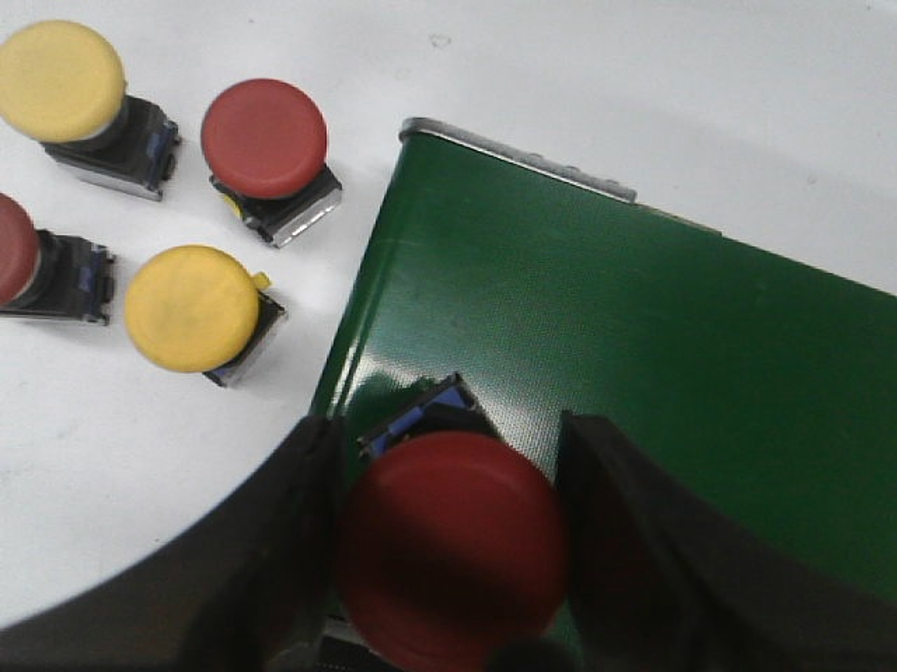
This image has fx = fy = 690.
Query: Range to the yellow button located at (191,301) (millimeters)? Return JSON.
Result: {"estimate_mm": 202}
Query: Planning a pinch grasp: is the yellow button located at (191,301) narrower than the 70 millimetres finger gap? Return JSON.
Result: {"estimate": true}
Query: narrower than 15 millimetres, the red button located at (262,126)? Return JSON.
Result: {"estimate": false}
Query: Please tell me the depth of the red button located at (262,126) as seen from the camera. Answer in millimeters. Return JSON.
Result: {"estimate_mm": 212}
